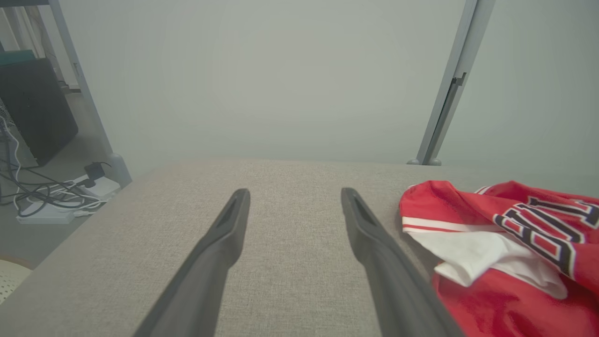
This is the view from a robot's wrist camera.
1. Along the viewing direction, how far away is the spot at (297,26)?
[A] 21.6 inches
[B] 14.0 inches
A
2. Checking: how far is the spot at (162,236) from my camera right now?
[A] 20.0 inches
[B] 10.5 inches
B
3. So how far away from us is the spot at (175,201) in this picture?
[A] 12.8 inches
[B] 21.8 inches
A
